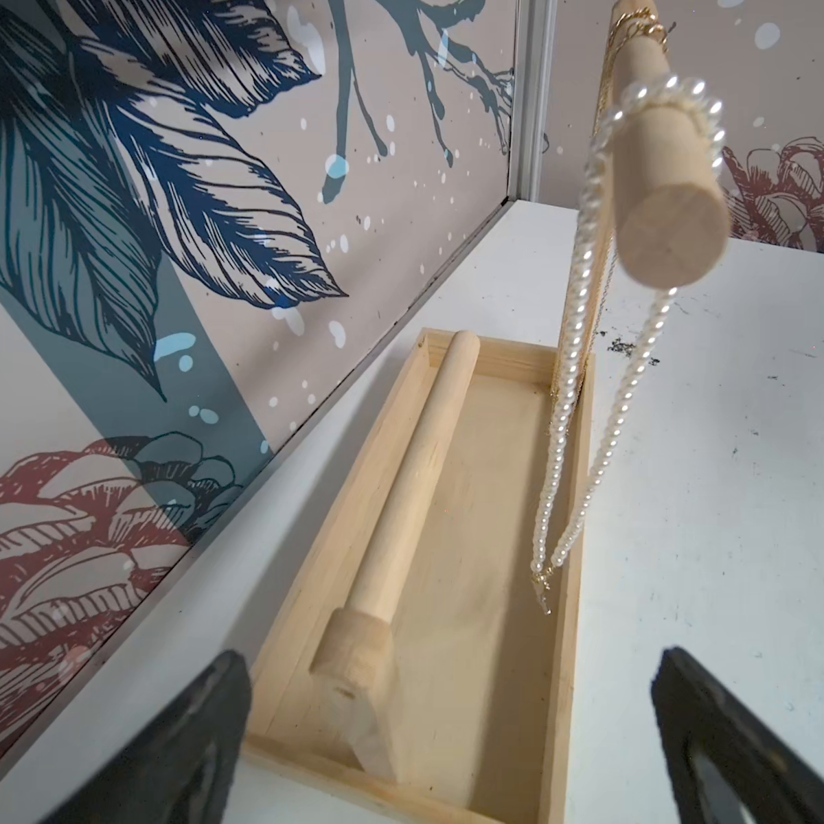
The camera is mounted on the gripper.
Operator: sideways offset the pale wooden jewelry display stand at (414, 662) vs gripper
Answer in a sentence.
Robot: To line the gripper up with the pale wooden jewelry display stand at (414, 662), it needs to move 2.0 cm left.
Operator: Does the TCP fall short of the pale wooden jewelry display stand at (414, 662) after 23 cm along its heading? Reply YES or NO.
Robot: NO
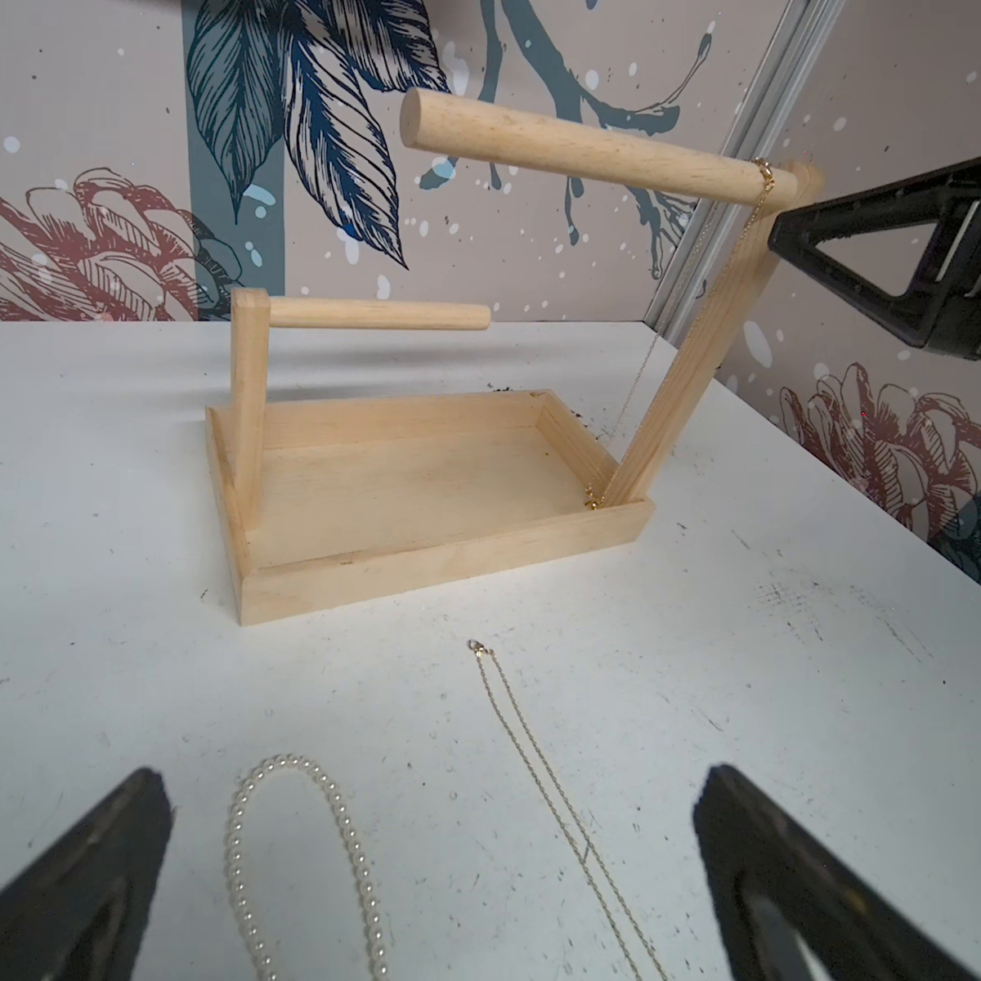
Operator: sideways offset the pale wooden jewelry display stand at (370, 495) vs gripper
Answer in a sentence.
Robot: To line the gripper up with the pale wooden jewelry display stand at (370, 495), it needs to move 4.3 cm left.
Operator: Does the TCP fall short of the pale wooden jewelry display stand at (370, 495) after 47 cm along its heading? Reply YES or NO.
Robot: NO
